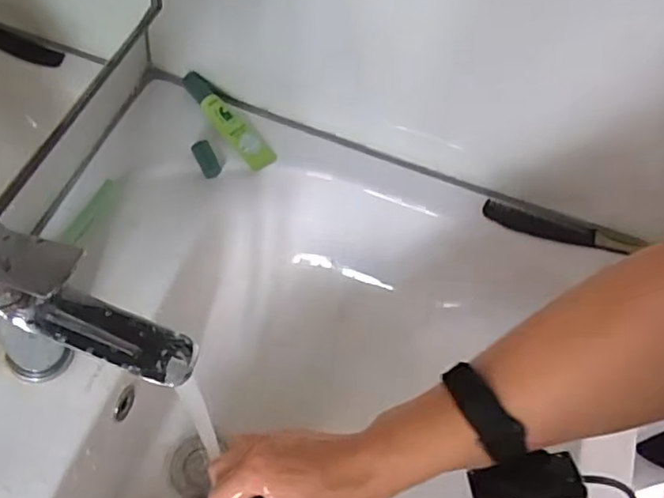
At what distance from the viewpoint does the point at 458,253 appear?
23.36 inches

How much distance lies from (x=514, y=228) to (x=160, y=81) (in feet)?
1.176

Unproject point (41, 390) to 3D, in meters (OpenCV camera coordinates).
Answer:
(-0.216, 0.105, 0.426)

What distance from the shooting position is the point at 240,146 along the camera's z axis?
1.837 ft

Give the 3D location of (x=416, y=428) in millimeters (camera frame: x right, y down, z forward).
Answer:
(54, 116, 402)

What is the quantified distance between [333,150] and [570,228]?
8.83 inches

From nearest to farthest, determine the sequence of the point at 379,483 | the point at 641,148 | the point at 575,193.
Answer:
the point at 379,483
the point at 641,148
the point at 575,193

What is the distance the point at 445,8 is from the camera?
564 millimetres

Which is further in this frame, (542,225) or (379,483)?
(542,225)

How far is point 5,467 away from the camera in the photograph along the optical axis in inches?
15.56

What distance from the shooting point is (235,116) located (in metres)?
0.574

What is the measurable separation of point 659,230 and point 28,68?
23.72 inches

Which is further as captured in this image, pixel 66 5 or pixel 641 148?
pixel 66 5

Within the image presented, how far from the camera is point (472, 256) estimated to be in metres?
0.593

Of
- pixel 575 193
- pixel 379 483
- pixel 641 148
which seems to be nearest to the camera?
pixel 379 483

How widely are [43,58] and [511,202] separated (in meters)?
0.478

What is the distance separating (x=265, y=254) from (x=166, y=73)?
0.206 meters

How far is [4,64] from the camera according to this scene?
57.7 cm

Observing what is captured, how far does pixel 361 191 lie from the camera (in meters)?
0.580

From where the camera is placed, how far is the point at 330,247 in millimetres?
598

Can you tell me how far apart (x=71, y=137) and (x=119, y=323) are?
29.7 centimetres

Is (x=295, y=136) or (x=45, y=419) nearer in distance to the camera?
(x=45, y=419)

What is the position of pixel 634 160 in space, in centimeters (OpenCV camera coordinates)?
(23.6, -6.9, 52.2)
